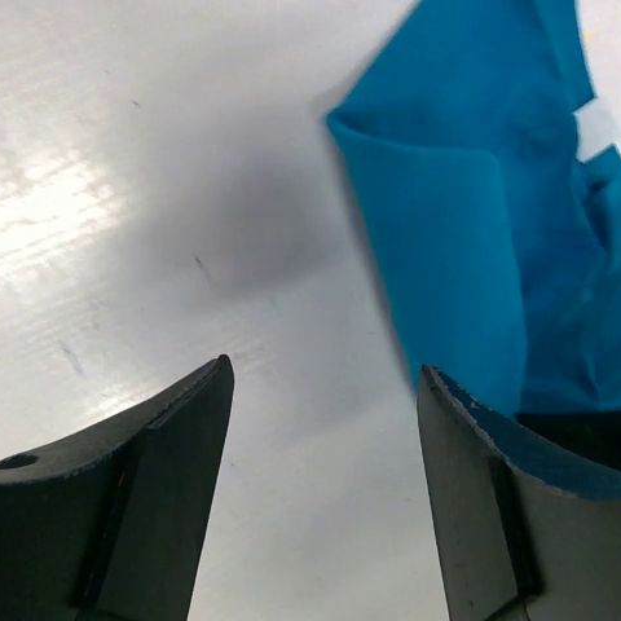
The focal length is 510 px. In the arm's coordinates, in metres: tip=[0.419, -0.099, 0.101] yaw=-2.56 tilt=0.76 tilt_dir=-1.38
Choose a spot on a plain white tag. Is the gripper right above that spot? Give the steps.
Plain white tag: at (599, 132)
Spot straight below the gripper: (265, 317)
Offset right in the picture ≈ 0.182 m
Offset up in the picture ≈ 0.091 m
Picture right, in the arm's axes = (cos(yaw), sin(yaw)) = (cos(-2.56), sin(-2.56)) = (-0.836, -0.549)
Picture up, in the arm's axes = (-sin(yaw), cos(yaw)) = (0.549, -0.836)
Move = offset right × picture right + offset up × picture up = 0.182 × (-0.836, -0.549) + 0.091 × (0.549, -0.836) = (-0.102, -0.176) m
New position = tip + move = (0.419, -0.099) + (-0.102, -0.176) = (0.317, -0.275) m
Length of the move = √((-0.102)² + (-0.176)²) = 0.203 m
Lined up (within 0.02 m)? 0.203 ≥ 0.02, so no
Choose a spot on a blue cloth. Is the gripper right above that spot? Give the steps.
Blue cloth: at (531, 264)
Spot straight below the gripper: (265, 317)
Offset right in the picture ≈ 0.145 m
Offset up in the picture ≈ 0.021 m
Picture right, in the arm's axes = (cos(yaw), sin(yaw)) = (cos(-2.56), sin(-2.56)) = (-0.836, -0.549)
Picture up, in the arm's axes = (-sin(yaw), cos(yaw)) = (0.549, -0.836)
Move = offset right × picture right + offset up × picture up = 0.145 × (-0.836, -0.549) + 0.021 × (0.549, -0.836) = (-0.110, -0.097) m
New position = tip + move = (0.419, -0.099) + (-0.110, -0.097) = (0.309, -0.196) m
Length of the move = √((-0.110)² + (-0.097)²) = 0.147 m
Lined up (within 0.02 m)? 0.147 ≥ 0.02, so no
